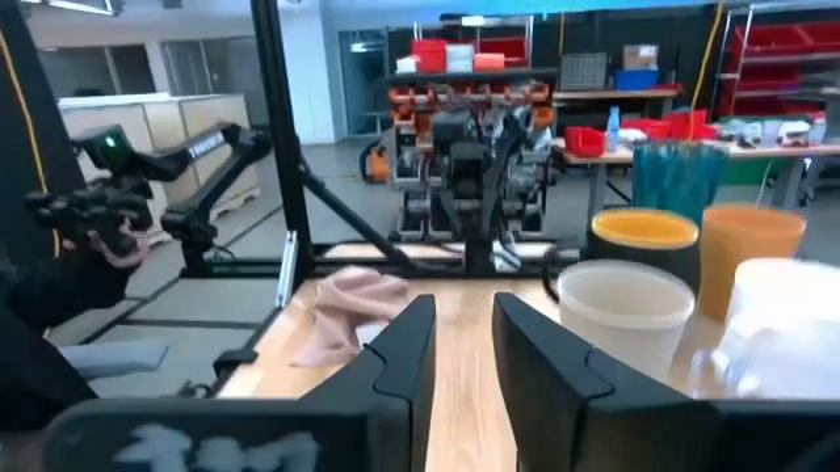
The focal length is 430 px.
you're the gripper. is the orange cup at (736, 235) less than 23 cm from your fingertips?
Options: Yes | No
No
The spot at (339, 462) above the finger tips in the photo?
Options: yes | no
no
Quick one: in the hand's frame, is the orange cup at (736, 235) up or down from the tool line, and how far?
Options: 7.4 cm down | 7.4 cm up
7.4 cm down
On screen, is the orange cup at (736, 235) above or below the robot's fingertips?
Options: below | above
above
